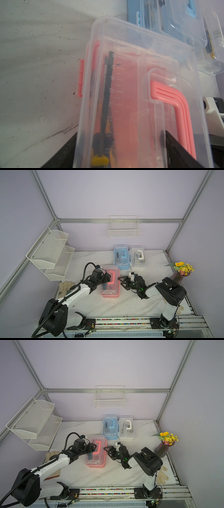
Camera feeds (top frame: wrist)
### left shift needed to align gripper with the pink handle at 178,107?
No.

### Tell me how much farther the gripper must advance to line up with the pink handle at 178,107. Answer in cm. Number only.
1.3

